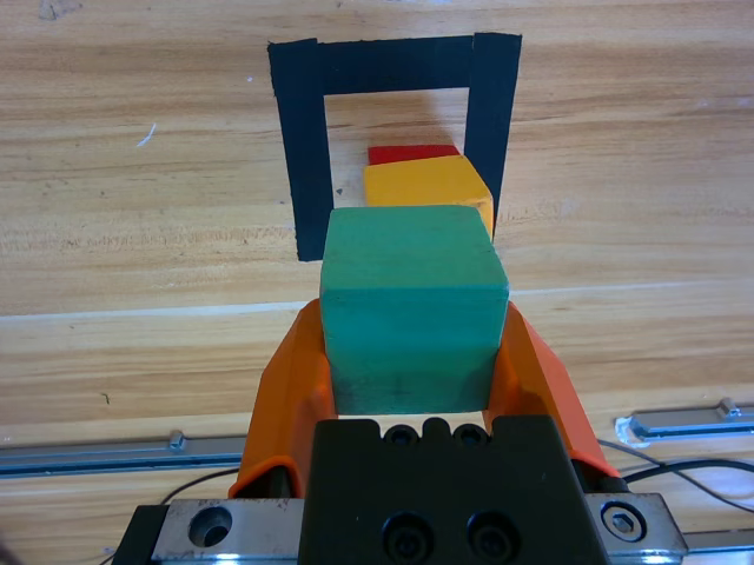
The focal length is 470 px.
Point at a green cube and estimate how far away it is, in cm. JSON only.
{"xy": [411, 304], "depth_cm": 10.0}
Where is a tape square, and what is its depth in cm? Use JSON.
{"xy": [306, 141], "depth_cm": 20.7}
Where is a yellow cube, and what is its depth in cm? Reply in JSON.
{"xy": [424, 184], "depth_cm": 15.5}
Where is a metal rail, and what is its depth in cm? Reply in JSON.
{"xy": [685, 424], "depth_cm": 32.2}
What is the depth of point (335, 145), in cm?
20.9
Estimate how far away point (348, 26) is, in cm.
18.1
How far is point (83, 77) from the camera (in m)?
0.187
